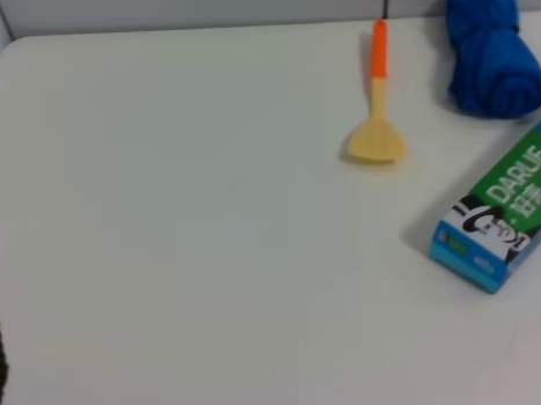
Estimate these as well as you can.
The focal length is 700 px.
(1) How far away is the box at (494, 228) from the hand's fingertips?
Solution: around 0.415 m
